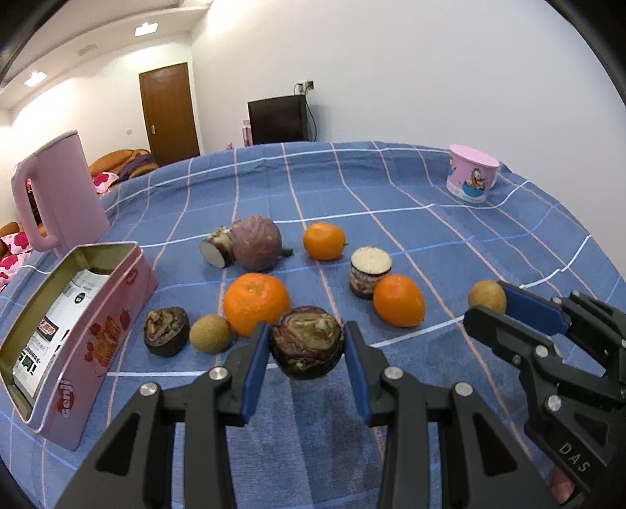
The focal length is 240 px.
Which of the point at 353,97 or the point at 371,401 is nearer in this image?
the point at 371,401

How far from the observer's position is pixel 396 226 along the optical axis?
0.270 m

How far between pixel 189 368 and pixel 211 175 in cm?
34.1

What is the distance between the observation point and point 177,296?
0.638ft

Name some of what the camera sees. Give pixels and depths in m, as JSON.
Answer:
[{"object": "round purple fruit", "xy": [256, 245], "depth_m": 0.193}, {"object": "small brown fruit", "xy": [210, 334], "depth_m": 0.142}, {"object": "dark purple fruit", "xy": [307, 343], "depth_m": 0.103}, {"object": "blue checked cloth", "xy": [391, 176], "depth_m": 0.395}]

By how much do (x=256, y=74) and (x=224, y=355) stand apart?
2504 mm

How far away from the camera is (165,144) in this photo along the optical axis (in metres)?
3.211

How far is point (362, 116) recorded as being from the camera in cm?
118.3

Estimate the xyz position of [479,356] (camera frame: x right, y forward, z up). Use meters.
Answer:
(0.124, 0.129, -0.064)

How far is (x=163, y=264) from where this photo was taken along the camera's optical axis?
23.4cm

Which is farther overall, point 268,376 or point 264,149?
point 264,149

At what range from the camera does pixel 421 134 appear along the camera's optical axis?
3.148 ft

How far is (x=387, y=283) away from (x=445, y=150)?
1.468 feet

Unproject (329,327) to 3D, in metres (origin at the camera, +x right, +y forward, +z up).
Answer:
(0.011, 0.109, -0.028)

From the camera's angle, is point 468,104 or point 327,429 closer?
point 327,429

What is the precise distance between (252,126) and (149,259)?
206.6cm

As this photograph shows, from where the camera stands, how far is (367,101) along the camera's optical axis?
3.608 feet

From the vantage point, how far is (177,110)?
9.921ft
